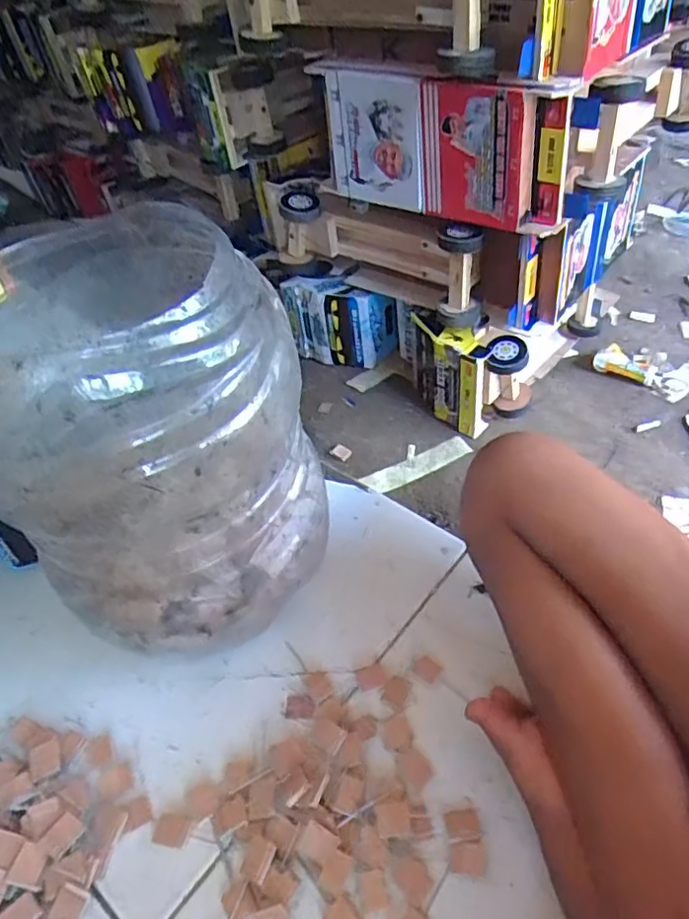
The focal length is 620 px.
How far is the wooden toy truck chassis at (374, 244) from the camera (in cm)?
93.1
